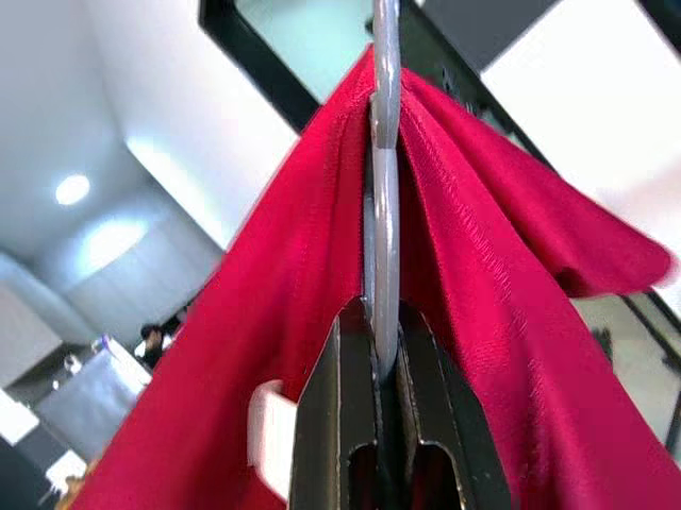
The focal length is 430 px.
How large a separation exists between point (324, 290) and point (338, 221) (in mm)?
19

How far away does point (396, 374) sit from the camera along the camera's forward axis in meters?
0.079

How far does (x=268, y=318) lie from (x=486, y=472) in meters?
0.072

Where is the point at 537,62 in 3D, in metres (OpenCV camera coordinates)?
(0.405, -0.384, 0.870)

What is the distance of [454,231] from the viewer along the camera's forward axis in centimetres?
10.5

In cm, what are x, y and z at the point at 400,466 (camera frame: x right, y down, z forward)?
(1.0, 3.7, 7.2)

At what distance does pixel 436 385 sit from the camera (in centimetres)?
7.3

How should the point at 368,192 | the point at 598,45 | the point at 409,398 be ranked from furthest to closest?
1. the point at 598,45
2. the point at 368,192
3. the point at 409,398

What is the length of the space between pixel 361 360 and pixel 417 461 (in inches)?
0.72

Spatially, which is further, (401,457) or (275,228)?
(275,228)

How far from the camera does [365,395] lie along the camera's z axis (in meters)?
0.070

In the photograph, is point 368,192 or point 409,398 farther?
point 368,192

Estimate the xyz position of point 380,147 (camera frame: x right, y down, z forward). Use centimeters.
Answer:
(0.8, -2.0, 8.5)

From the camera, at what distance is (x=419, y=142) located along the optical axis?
10.2 cm

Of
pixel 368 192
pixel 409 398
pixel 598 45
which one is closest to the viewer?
pixel 409 398

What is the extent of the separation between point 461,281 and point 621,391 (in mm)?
52

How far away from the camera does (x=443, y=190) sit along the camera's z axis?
0.104 metres

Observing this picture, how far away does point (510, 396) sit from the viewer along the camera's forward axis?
99mm

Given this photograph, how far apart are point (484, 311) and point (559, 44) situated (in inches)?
36.35

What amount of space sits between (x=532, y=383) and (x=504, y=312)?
0.67 inches

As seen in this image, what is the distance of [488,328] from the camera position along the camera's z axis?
10.1 cm

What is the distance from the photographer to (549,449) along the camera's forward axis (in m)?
0.097

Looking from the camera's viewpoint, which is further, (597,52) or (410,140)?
(597,52)
